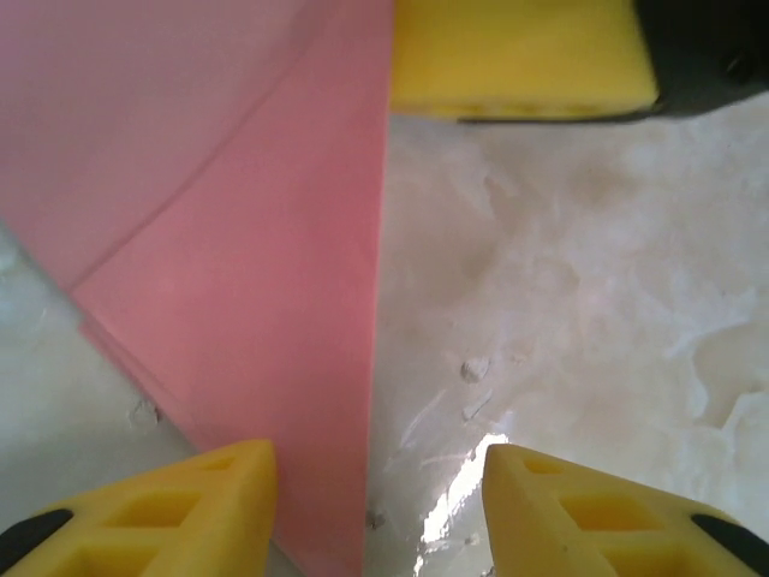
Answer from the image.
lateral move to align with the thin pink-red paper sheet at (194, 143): 5 cm left
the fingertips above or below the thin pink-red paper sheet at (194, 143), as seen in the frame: below
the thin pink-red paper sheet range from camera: 12 cm
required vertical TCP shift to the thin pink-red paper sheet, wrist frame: 5 cm up
